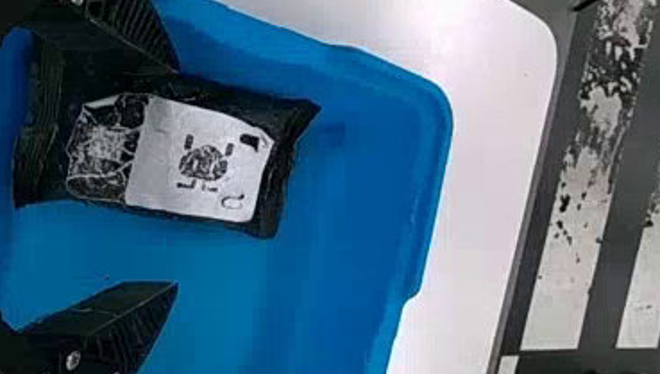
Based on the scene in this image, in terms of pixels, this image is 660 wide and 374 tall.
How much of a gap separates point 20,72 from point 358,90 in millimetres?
159

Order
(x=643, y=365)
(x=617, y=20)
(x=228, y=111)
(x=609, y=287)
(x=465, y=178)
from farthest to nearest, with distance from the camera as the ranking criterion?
(x=643, y=365)
(x=609, y=287)
(x=617, y=20)
(x=465, y=178)
(x=228, y=111)

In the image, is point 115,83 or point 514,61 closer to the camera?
point 115,83

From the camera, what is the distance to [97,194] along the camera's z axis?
0.177 m

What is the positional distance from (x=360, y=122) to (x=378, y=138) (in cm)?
1.5

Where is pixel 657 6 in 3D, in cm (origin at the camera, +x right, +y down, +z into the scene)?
(147.0, -81.5, 175.9)

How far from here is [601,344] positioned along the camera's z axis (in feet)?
6.302

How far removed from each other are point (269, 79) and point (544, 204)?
5.421 ft

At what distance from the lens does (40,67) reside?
0.167 m

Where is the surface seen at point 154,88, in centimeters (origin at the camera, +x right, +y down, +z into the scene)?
(-8.2, -4.6, 17.6)

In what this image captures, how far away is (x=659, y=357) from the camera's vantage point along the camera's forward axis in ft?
7.193

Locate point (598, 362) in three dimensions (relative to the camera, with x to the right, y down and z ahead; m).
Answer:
(1.299, 0.851, 1.926)

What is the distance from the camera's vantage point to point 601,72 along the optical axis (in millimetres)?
1644

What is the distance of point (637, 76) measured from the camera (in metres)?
1.761

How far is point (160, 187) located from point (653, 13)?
7.649 ft

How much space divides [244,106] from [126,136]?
6.0 cm

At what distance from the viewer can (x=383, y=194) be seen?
9.26 inches

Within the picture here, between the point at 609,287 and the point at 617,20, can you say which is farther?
the point at 609,287

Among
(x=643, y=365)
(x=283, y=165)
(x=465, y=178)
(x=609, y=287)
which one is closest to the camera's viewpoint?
(x=283, y=165)

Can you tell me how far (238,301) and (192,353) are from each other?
0.042m

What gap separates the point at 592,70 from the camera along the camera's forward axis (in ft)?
5.295

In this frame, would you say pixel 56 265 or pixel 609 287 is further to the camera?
pixel 609 287

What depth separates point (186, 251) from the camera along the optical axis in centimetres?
23.3
